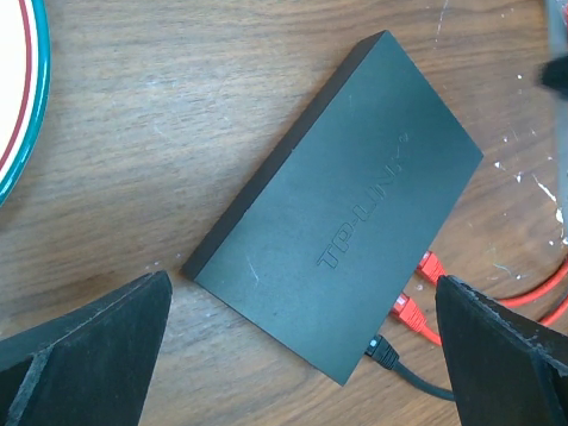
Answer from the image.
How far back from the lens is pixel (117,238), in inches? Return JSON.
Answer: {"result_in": 8.3}
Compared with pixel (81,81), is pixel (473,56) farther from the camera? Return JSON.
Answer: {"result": true}
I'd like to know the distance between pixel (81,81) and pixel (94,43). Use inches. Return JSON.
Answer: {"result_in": 0.7}
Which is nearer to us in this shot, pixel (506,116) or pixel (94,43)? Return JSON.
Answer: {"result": "pixel (94,43)"}
